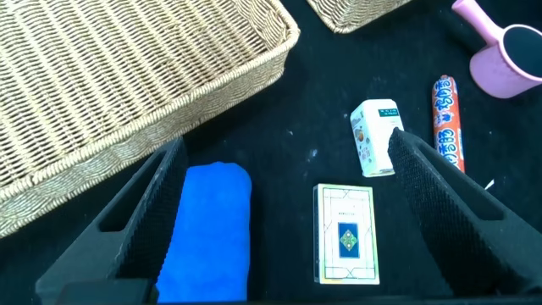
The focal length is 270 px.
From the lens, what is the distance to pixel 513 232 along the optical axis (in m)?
0.071

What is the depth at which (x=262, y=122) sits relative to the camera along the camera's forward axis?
0.312m

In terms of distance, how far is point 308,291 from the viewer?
10.34 inches

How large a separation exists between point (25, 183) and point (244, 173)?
0.163 meters

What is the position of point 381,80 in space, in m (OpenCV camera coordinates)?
(0.153, -0.093, 0.359)

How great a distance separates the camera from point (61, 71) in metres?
0.288

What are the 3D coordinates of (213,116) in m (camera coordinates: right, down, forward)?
(-0.057, -0.038, 0.300)

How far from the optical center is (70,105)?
10.95 inches

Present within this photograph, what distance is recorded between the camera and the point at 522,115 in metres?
0.384

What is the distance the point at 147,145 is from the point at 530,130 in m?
0.497

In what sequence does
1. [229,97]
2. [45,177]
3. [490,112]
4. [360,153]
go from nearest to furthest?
[45,177] → [229,97] → [360,153] → [490,112]

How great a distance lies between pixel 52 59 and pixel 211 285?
0.286 m

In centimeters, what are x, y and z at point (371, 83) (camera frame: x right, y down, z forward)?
(13.7, -8.8, 35.5)

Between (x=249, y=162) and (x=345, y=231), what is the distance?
121mm

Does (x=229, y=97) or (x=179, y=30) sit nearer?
(x=229, y=97)

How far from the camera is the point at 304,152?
0.308 m

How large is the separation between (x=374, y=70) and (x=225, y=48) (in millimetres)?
197

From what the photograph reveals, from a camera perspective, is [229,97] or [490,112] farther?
[490,112]

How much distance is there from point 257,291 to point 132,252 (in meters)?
0.215

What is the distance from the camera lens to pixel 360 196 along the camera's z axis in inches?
11.21

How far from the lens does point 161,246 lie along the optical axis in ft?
0.286

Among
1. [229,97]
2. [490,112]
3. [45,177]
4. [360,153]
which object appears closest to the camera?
[45,177]
